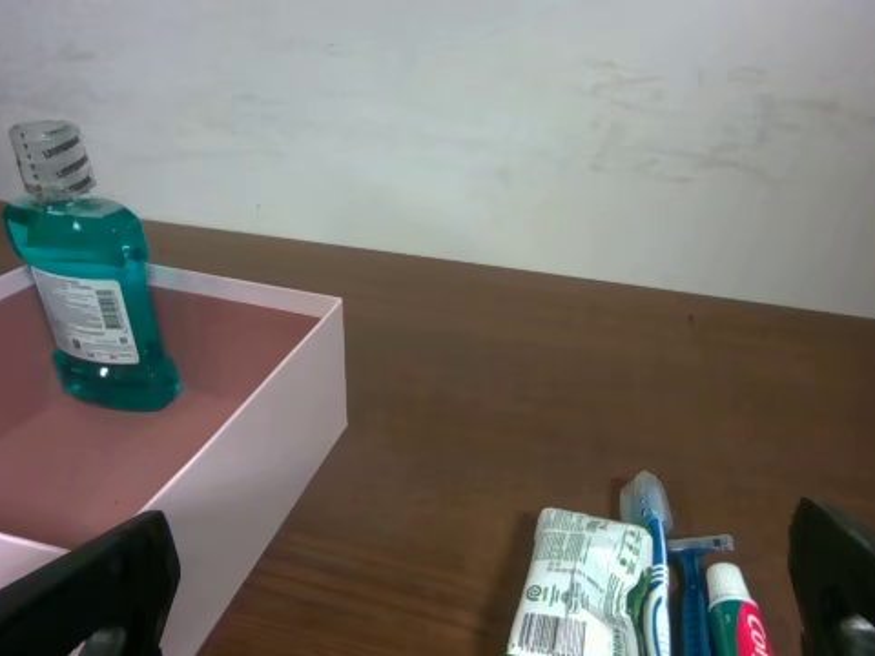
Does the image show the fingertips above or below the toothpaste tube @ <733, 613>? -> above
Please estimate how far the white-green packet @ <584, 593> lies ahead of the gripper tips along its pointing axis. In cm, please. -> about 10.6 centimeters
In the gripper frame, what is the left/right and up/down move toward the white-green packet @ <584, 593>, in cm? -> right by 5.1 centimeters, down by 13.3 centimeters
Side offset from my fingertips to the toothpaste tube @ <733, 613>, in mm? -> right by 119 millimeters
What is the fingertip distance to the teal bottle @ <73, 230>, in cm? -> about 30.9 centimeters
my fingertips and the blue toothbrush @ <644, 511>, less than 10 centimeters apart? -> no
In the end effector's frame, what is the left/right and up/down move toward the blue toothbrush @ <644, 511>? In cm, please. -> right by 9.7 centimeters, down by 14.8 centimeters
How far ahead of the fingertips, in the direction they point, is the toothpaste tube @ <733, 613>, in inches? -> about 4.3 inches
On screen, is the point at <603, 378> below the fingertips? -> no
